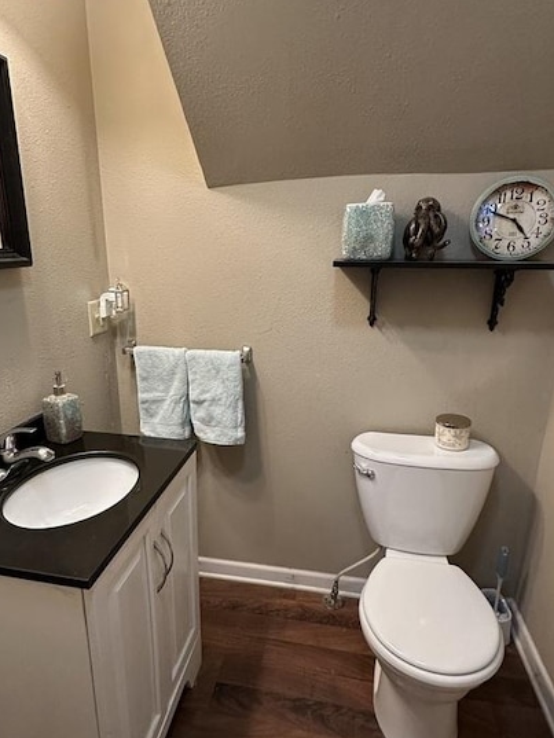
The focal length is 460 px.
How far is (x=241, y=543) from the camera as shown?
1967mm

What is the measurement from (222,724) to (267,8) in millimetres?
1988

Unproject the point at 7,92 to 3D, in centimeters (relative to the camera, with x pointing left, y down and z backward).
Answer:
(70, -71, -118)

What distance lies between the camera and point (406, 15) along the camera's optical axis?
114 centimetres

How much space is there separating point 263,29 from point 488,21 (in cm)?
53

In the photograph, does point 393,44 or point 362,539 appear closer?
point 393,44

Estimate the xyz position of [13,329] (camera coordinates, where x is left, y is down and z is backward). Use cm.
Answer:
(75, -11, -126)

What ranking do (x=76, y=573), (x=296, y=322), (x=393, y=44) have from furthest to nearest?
(x=296, y=322)
(x=393, y=44)
(x=76, y=573)

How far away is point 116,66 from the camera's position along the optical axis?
1561mm

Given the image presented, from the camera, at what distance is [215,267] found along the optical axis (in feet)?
5.49

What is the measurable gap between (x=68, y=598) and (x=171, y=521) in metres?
0.42

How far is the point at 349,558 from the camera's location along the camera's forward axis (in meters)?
1.90

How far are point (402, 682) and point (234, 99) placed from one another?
167 centimetres

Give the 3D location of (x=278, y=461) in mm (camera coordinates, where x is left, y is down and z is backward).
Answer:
(1, 372, -1838)

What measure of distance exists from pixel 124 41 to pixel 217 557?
1988 millimetres

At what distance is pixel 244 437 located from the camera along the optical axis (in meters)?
1.72

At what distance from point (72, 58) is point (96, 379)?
1.06m

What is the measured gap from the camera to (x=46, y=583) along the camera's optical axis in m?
0.81

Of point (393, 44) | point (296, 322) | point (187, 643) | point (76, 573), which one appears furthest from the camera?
point (296, 322)

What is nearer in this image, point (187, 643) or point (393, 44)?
point (393, 44)

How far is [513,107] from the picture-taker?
1324 millimetres

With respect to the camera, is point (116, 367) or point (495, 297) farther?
point (116, 367)

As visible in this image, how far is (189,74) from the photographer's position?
1287 mm
